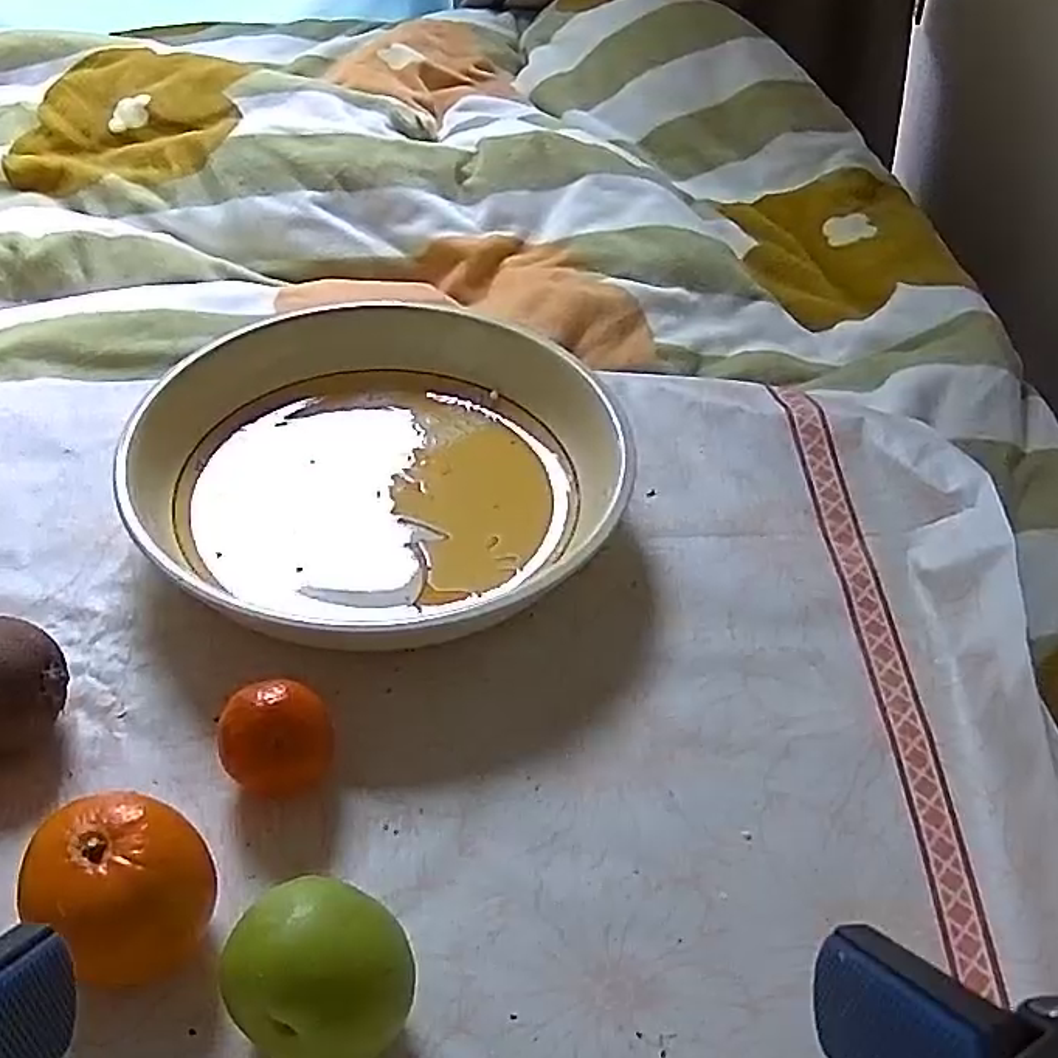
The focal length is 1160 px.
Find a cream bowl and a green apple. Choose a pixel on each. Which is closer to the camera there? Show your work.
Cream bowl: pixel (432, 342), depth ≈ 50.3 cm
Green apple: pixel (320, 971), depth ≈ 28.8 cm
Depths: 28.8 < 50.3
Closer: green apple
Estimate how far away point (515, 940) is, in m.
0.342
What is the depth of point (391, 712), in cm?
39.7
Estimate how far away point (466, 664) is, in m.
0.411
